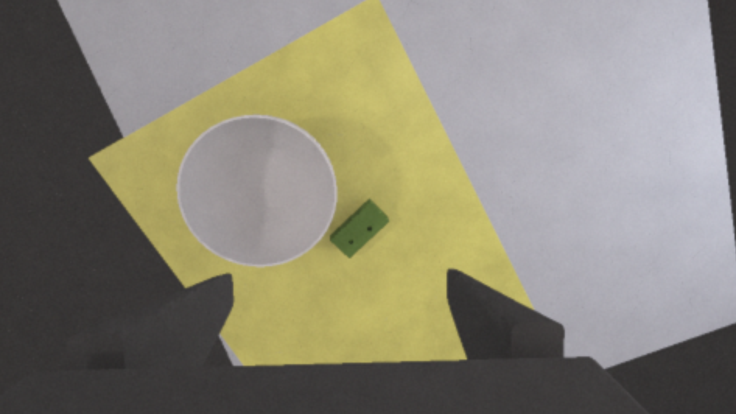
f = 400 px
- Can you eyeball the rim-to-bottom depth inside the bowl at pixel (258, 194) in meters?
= 0.071
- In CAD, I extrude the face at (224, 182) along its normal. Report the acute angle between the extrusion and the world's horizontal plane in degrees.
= 49
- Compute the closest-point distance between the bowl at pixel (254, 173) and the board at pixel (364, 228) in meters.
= 0.036
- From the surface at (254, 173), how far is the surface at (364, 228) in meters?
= 0.142
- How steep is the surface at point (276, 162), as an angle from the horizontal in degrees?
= 0
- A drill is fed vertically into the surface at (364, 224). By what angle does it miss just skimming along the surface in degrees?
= 87
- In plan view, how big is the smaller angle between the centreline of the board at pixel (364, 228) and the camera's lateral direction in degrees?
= 44
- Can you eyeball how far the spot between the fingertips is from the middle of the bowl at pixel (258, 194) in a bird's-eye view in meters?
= 0.084
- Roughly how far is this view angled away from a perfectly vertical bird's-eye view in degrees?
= 17
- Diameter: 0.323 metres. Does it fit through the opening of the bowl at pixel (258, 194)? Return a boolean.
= false
